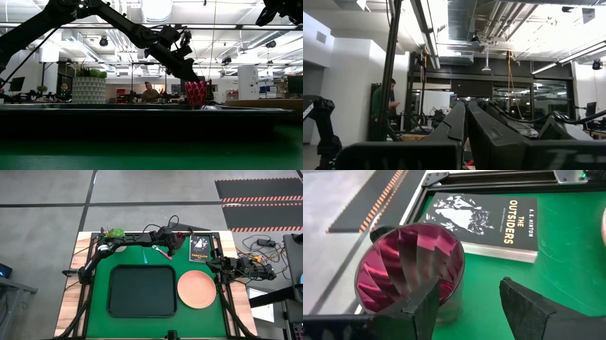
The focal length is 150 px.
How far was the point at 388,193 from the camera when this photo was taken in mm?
2067

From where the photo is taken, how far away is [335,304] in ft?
4.028

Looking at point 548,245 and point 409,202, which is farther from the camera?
point 409,202

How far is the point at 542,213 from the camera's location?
287 mm

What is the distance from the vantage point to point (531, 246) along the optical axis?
0.736 ft

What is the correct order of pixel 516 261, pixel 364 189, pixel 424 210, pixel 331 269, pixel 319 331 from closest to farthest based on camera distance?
1. pixel 319 331
2. pixel 516 261
3. pixel 424 210
4. pixel 331 269
5. pixel 364 189

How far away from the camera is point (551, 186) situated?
30.5cm

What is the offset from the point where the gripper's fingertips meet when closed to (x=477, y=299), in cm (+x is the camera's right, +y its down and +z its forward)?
(2.0, 4.2, 10.5)

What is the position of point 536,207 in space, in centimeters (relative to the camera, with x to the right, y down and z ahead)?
(14.5, -8.7, 27.3)

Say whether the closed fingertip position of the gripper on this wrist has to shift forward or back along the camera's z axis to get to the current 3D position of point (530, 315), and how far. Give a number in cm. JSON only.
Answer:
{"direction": "back", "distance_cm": 4.1}

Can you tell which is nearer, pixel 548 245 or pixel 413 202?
pixel 548 245

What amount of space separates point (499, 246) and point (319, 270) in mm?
1854

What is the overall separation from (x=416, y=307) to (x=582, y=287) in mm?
233

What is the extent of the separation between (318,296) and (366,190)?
1578mm

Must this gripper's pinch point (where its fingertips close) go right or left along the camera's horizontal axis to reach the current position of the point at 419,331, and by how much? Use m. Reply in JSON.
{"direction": "left", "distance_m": 0.025}

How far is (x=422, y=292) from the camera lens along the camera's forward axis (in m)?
0.078

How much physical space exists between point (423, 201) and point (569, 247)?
0.968 ft

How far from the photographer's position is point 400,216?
0.335 meters

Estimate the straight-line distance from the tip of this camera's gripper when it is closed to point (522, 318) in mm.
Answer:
43

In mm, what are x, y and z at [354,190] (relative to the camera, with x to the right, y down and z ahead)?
(-1516, -983, 2267)

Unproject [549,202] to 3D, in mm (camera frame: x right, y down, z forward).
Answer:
(184, -106, 299)

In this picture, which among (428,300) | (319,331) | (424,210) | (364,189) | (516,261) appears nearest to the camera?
(319,331)

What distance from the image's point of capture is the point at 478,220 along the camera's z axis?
0.274 meters

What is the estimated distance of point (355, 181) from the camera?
245.8 centimetres

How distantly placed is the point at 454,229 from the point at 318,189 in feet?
10.875

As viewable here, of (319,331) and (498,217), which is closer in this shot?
(319,331)

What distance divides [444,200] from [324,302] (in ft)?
4.915
